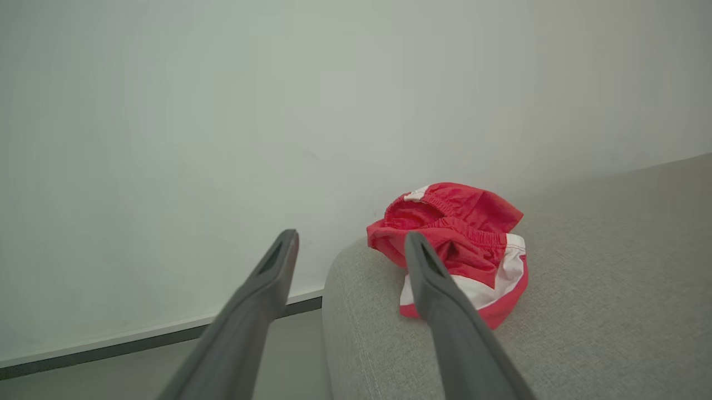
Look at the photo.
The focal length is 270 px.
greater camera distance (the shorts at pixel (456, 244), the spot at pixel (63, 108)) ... spot at pixel (63, 108)
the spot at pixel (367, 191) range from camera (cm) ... 66.2
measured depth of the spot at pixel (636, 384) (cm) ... 16.3
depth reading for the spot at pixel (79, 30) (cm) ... 43.0
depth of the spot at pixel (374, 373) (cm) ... 24.5
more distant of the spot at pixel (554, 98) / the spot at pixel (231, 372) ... spot at pixel (554, 98)
